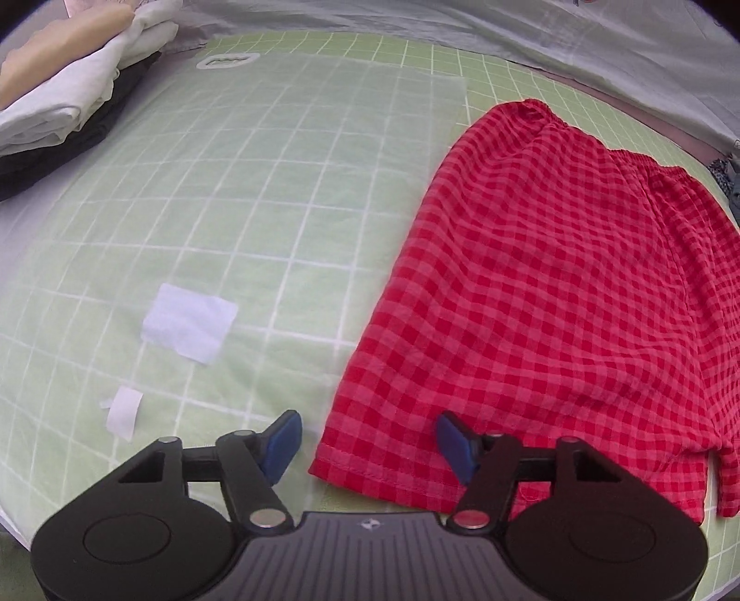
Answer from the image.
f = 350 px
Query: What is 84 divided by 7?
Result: 84 divided by 7 is 12.
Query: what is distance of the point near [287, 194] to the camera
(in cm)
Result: 22.0
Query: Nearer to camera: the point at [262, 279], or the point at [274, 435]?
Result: point at [274, 435]
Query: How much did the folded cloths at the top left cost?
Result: I can't tell what the folded cloths cost from a photo.
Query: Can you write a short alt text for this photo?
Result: A garment lies spread on a pale green surface in front of a black gripper, with folded cloths off to one side.
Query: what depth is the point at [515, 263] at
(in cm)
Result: 20.4
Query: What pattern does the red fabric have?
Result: A small checked pattern
